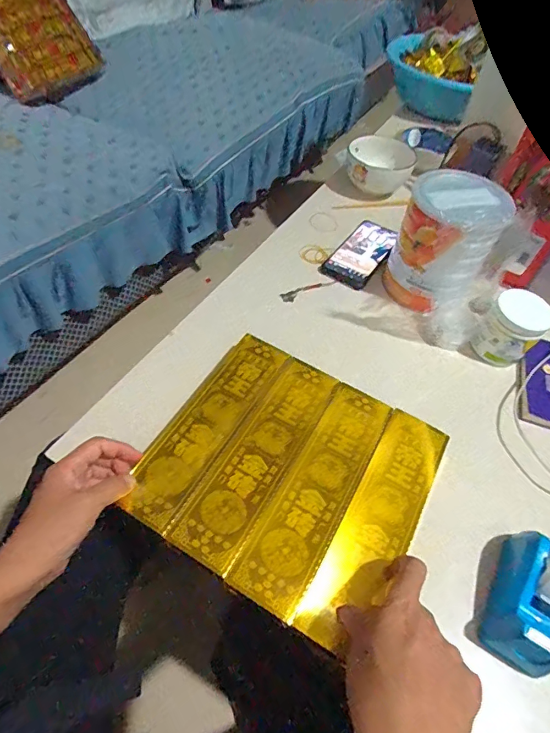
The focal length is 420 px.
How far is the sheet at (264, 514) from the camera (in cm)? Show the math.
Edge pixels: (177, 411), (404, 554)
Physical span across the view ≈ 28.1 cm
Apparent span = √((404 − 177)² + (554 − 411)²) = 268 px
Distance = focal length × physical span / apparent span = 420 × 28.1 / 268 = 44.0 cm
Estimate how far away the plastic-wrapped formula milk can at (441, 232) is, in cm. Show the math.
Edge pixels: (481, 176), (399, 304)
Physical span across the view ≈ 21.4 cm
Apparent span = √((481 − 399)² + (304 − 176)²) = 152 px
Distance = focal length × physical span / apparent span = 420 × 21.4 / 152 = 59.1 cm
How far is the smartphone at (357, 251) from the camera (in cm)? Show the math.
Edge pixels: (382, 227), (338, 281)
Physical span across the view ≈ 11.6 cm
Apparent span = √((382 − 338)² + (281 − 227)²) = 70 px
Distance = focal length × physical span / apparent span = 420 × 11.6 / 70 = 69.6 cm
